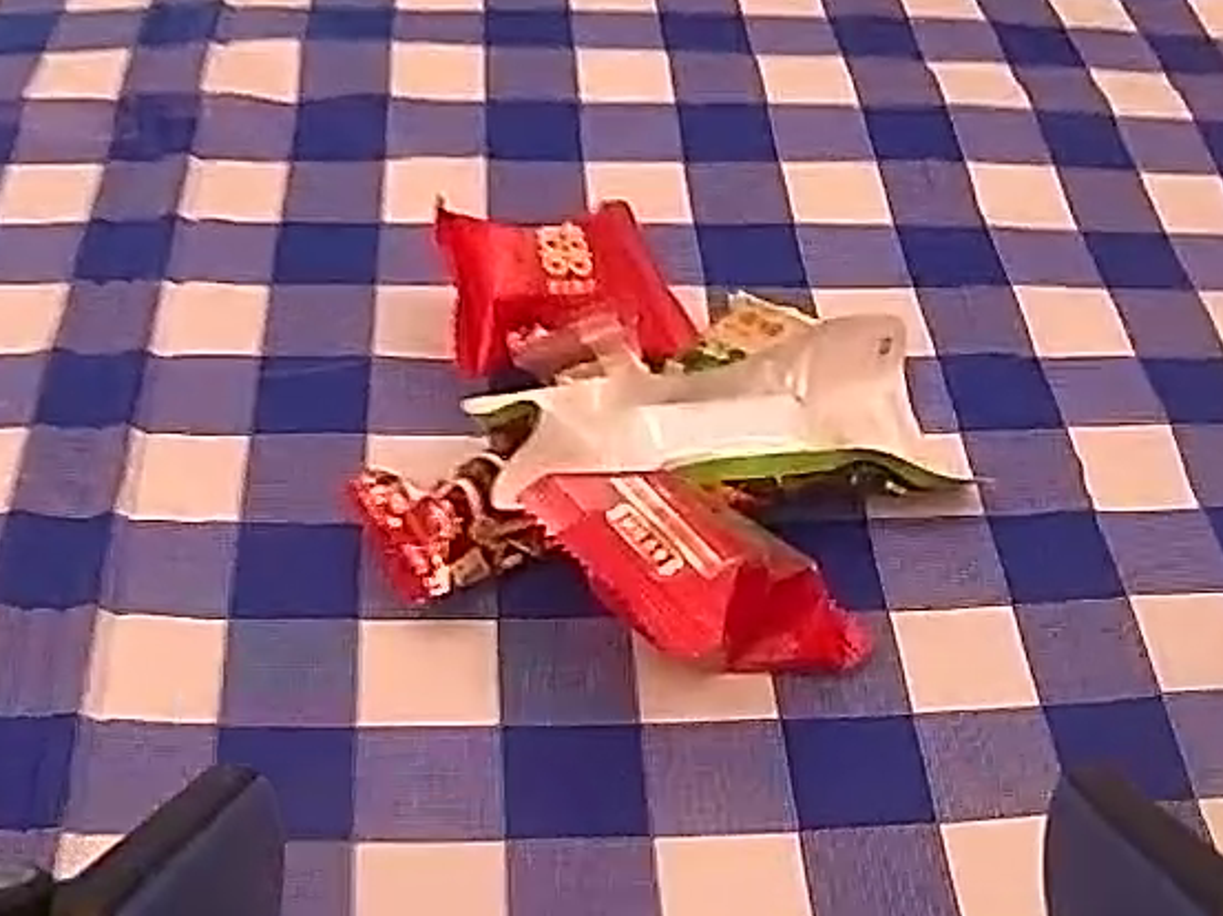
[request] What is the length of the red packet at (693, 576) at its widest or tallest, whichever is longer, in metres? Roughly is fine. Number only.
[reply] 0.07
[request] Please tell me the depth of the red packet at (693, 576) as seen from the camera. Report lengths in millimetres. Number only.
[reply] 299
